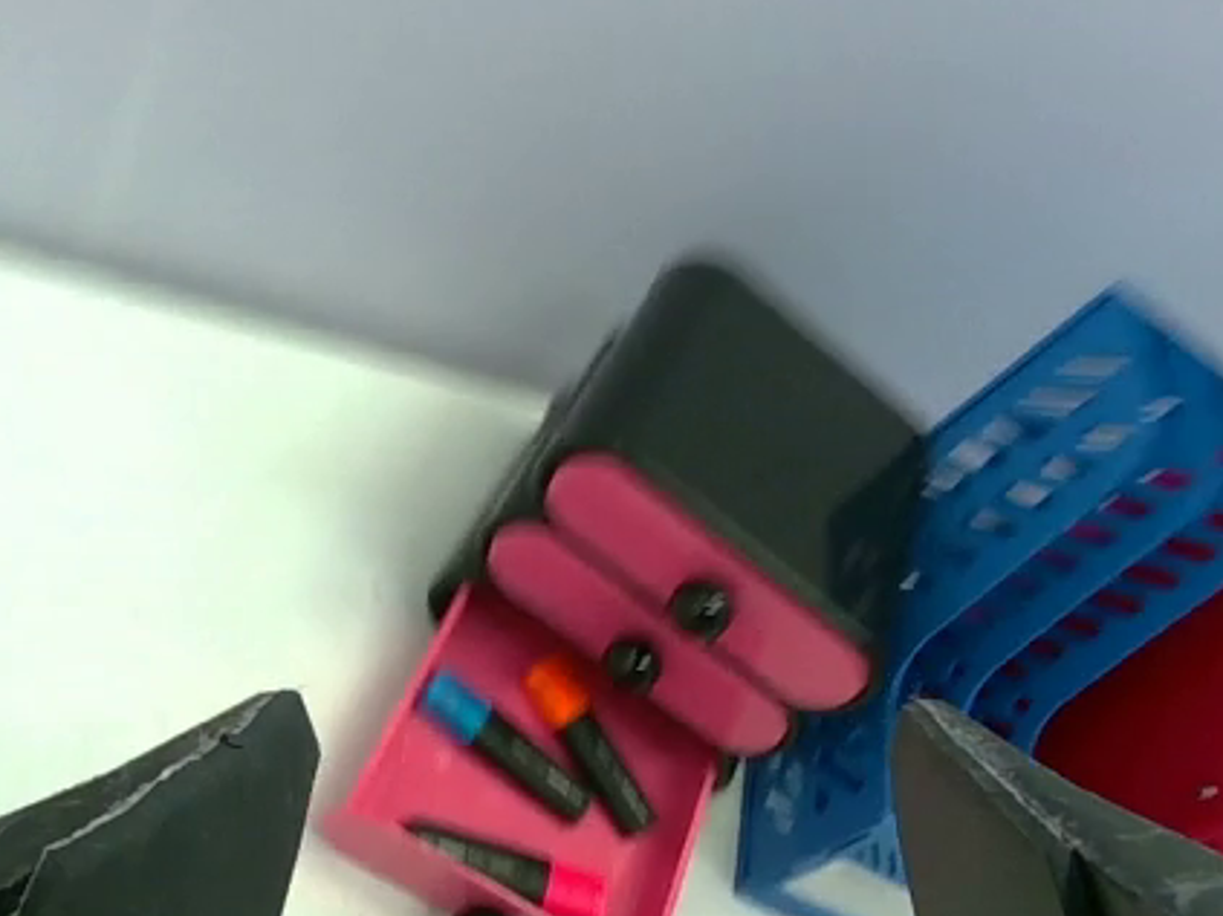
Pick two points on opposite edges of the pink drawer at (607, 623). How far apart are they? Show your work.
Actual size ~ 18.0 cm
Edge pixels: (494, 537), (770, 747)
Apparent size = sqrt((770 - 494)**2 + (747 - 537)**2) = 347 px
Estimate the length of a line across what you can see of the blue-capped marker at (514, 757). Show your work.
Actual size ~ 10.5 cm
Edge pixels: (428, 685), (581, 814)
Apparent size = sqrt((581 - 428)**2 + (814 - 685)**2) = 200 px
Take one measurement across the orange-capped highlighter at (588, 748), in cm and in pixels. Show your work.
Actual size ~ 10.6 cm
Edge pixels: (540, 661), (635, 834)
Apparent size = sqrt((635 - 540)**2 + (834 - 661)**2) = 197 px
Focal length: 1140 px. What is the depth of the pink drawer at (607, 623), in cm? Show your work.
Distance from the camera = focal length * actual size / apparent size = 1140 * 18.0 / 347 = 59.1 cm
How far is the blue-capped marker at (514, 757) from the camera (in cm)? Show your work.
Distance from the camera = focal length * actual size / apparent size = 1140 * 10.5 / 200 = 59.9 cm
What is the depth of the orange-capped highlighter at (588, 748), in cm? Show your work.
Distance from the camera = focal length * actual size / apparent size = 1140 * 10.6 / 197 = 61.3 cm
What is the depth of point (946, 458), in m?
0.668
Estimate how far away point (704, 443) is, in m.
0.538
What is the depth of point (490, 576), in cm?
57.3
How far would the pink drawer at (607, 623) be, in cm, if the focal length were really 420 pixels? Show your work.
Distance from the camera = focal length * actual size / apparent size = 420 * 18.0 / 347 = 21.8 cm
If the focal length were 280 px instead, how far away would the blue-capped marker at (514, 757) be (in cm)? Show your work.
Distance from the camera = focal length * actual size / apparent size = 280 * 10.5 / 200 = 14.7 cm
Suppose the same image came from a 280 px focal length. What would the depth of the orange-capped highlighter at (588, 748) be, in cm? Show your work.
Distance from the camera = focal length * actual size / apparent size = 280 * 10.6 / 197 = 15.1 cm
